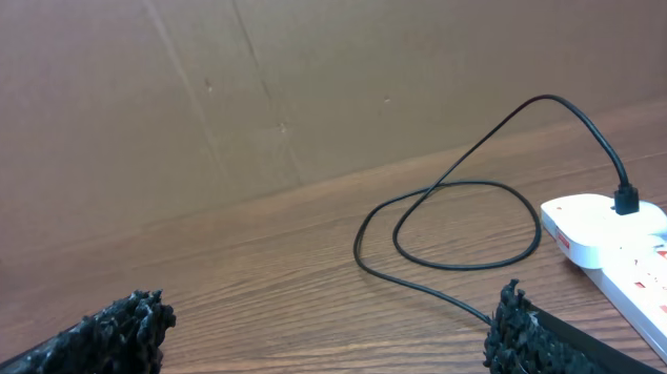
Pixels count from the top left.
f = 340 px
What's the camera's distance to pixel (375, 171)? Give it in centimeters. Tell me briefly. Estimated at 61.7 cm.
does pixel (332, 164) sit further than 100 cm away from the lens
Write 1 for yes and 0 for no. 0
So how far away from us is pixel (603, 211) in this picture? Give it in centimeters. Answer in a sentence. That's 27.7 cm.
Let me know the depth of pixel (625, 276). Give it in centimeters. Answer in a sentence. The depth is 25.7 cm.
Guess how far pixel (541, 52) is from the lens. Give it in centimeters. Tell me briefly. Maybe 52.7 cm.
What's the range from the camera to pixel (406, 199)? Give it in centimeters. Answer in a sentence. Pixel (406, 199) sits about 49.9 cm away.
If you measured straight from pixel (627, 227) to pixel (406, 199) with a ruler, what would you get? Give it in centimeters. Answer in a sentence. I get 26.8 cm.
Report the depth value at pixel (627, 227). Give it in centimeters. Tell me briefly. Depth: 25.7 cm.
